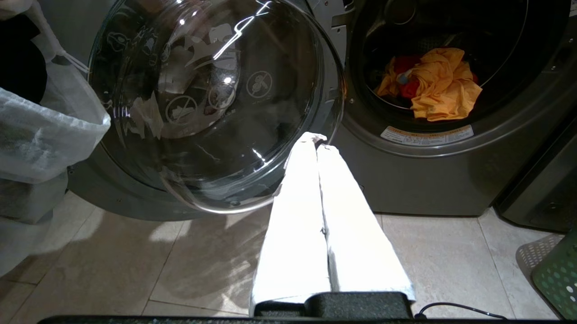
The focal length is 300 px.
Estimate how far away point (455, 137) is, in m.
0.801
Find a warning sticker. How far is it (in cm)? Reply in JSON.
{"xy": [399, 136], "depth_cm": 81.8}
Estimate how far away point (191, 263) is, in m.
0.898
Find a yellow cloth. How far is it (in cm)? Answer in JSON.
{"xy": [447, 92], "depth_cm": 80.9}
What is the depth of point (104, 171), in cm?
43.3
